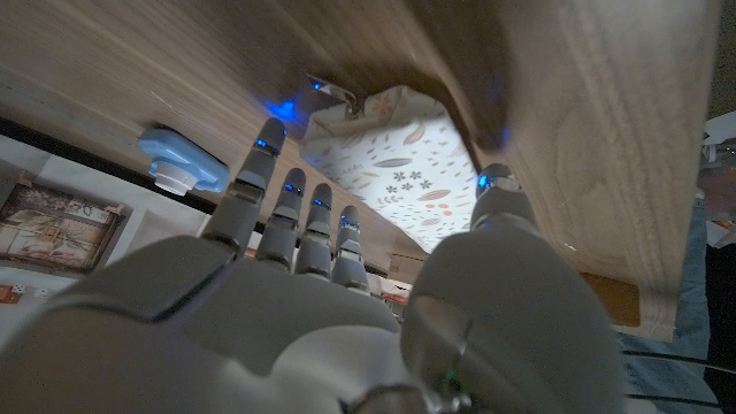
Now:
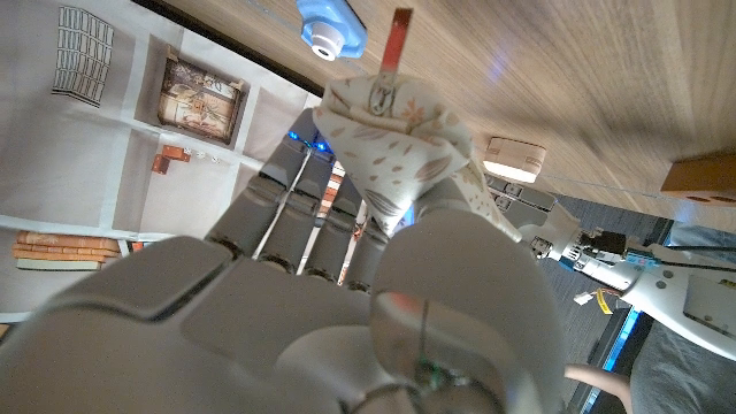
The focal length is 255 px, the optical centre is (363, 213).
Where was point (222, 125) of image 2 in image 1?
[84, 254]
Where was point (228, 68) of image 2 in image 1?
[104, 192]
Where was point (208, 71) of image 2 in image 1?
[76, 196]
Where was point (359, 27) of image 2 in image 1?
[216, 165]
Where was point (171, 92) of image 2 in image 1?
[12, 220]
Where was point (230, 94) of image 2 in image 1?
[103, 219]
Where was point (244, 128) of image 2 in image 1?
[117, 254]
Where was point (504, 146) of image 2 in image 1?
[401, 263]
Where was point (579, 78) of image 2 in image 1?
hidden
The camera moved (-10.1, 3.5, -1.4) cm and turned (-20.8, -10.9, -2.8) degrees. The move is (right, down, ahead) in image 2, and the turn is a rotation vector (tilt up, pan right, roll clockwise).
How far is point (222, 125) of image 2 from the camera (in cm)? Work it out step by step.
In image 1: (84, 254)
Lens distortion: small, but non-square pixels can throw off triangulation
Depth by eye ≈ 54.5 cm
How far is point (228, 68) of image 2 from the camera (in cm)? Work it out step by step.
In image 1: (104, 192)
Lens distortion: small, but non-square pixels can throw off triangulation
Depth by eye ≈ 51.1 cm
